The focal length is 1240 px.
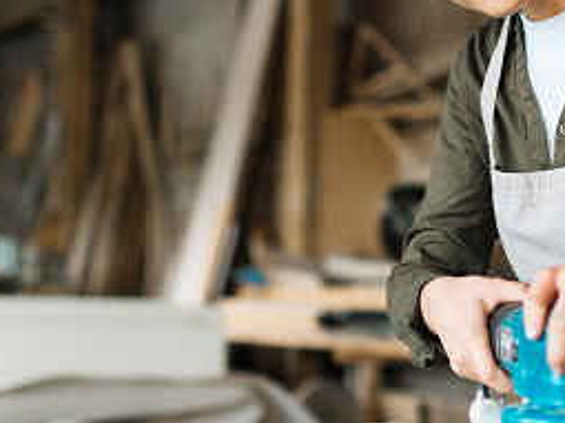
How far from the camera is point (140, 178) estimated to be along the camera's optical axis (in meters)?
9.11

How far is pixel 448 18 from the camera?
5.87m

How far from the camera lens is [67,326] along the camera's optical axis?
3.88m

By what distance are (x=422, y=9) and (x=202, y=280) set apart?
1899 mm

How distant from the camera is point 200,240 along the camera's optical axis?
7.02m

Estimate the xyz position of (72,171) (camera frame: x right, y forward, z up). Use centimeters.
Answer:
(-160, 963, 30)

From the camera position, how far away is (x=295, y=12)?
22.3 ft

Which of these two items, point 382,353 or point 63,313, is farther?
point 382,353

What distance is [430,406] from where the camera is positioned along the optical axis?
554 centimetres

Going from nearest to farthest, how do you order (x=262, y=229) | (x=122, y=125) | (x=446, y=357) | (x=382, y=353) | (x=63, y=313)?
(x=446, y=357)
(x=63, y=313)
(x=382, y=353)
(x=262, y=229)
(x=122, y=125)

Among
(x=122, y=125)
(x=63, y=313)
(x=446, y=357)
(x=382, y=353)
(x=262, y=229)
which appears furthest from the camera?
(x=122, y=125)

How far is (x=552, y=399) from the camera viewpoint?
1.11 metres

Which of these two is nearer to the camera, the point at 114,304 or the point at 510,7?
the point at 510,7

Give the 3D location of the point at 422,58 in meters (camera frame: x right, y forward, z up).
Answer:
(0.70, 6.12, 0.76)

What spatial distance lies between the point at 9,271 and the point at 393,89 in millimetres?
2089

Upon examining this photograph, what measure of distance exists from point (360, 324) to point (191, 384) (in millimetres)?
1565

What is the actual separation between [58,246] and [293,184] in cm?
349

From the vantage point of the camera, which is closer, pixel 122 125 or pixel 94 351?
pixel 94 351

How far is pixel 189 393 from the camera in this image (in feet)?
13.1

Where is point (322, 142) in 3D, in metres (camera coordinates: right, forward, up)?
(0.22, 6.67, 0.37)

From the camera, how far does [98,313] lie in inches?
155

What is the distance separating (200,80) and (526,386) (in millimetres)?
7435

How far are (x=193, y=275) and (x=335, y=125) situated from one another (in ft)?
3.82
